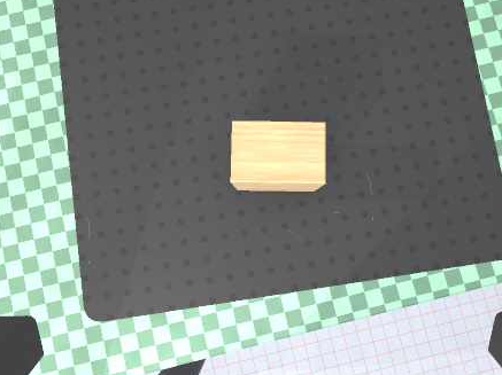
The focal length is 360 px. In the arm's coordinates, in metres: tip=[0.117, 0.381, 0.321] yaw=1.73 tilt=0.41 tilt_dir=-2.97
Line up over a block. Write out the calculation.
Block: at (278, 155)
Spot straight below the gripper: (265, 250)
Error right in the picture ≈ 0.011 m
Error up in the picture ≈ 0.079 m
Picture right, in the arm's axes = (cos(yaw), sin(yaw)) = (cos(1.73), sin(1.73)) = (-0.159, 0.987)
Picture up, in the arm's axes = (-sin(yaw), cos(yaw)) = (-0.987, -0.159)
Move = error right · picture right + error up · picture up = 0.011 · (-0.159, 0.987) + 0.079 · (-0.987, -0.159) = (-0.080, -0.002) m
Target = tip + move = (0.117, 0.381) + (-0.080, -0.002) = (0.037, 0.379) m
Length of the move = √((-0.080)² + (-0.002)²) = 0.080 m
Lined up to begin with (within 0.02 m)? 0.080 ≥ 0.02, so no
